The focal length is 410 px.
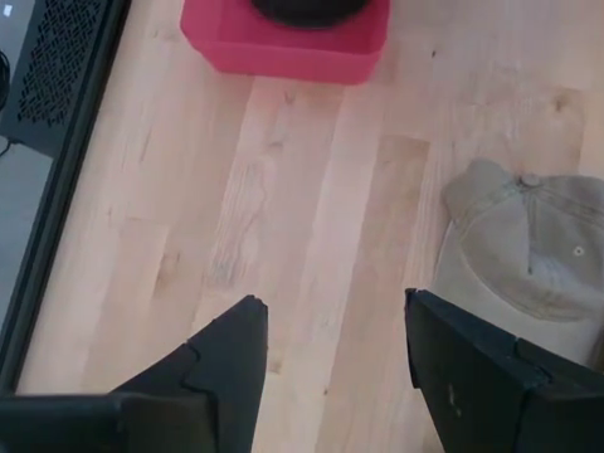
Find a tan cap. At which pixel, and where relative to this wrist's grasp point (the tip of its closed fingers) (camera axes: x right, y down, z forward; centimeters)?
[544, 263], offset (18.2, 0.9, 21.2)

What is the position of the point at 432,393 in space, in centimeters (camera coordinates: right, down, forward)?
(2.9, 3.7, 8.9)

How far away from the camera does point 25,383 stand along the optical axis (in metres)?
0.398

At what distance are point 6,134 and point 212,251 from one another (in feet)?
1.883

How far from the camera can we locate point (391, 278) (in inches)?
15.24

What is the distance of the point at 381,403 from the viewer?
37.0cm

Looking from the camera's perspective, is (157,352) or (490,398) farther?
(157,352)

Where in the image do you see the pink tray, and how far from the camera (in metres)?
(286, 37), 0.433 metres

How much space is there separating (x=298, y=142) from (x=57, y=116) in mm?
535

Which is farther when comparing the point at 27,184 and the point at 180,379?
the point at 27,184

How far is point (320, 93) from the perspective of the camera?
0.420 meters

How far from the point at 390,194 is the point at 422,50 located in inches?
6.08

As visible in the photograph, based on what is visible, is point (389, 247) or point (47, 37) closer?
point (389, 247)

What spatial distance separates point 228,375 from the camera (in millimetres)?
67

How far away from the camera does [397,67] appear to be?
16.49 inches

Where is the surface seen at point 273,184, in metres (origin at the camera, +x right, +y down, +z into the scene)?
(-0.028, -0.042, 0.410)

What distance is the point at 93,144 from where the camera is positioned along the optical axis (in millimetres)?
432

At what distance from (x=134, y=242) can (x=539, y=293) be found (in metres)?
0.370

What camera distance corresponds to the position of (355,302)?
38.6 cm
